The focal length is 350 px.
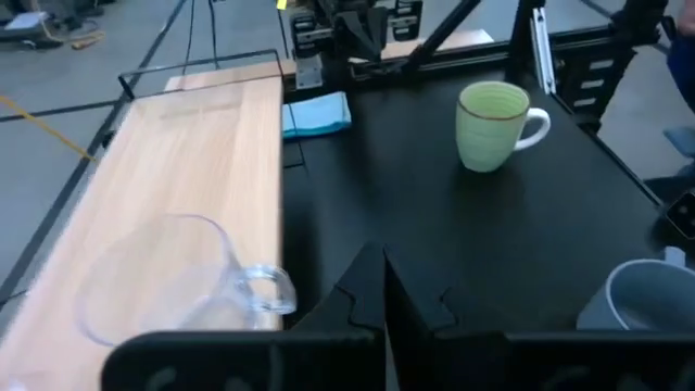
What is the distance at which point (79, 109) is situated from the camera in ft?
7.897

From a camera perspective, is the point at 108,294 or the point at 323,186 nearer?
the point at 108,294

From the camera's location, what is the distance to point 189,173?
0.354 meters

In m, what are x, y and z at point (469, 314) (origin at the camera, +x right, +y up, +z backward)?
(0.021, -0.021, -0.063)

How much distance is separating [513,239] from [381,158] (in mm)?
224

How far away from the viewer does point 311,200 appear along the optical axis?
1.661 feet

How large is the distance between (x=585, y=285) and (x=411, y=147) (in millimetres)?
299

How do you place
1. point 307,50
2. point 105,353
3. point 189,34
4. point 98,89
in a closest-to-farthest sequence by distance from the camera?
1. point 105,353
2. point 307,50
3. point 98,89
4. point 189,34

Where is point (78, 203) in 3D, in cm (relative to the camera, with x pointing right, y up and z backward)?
(-26.2, -0.4, -33.6)

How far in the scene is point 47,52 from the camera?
3117 mm

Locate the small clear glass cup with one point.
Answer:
(174,280)

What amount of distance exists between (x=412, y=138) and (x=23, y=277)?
1831 millimetres

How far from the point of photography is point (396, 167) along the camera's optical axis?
53.1cm

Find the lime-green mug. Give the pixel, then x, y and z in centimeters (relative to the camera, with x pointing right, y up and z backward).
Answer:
(494, 125), at (17.7, 9.1, -43.1)

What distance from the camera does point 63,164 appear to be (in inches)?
79.68

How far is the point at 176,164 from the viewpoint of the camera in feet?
1.197

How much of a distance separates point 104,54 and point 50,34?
2.363ft

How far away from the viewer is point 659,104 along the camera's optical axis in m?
1.906

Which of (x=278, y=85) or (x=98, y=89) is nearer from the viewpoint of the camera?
(x=278, y=85)
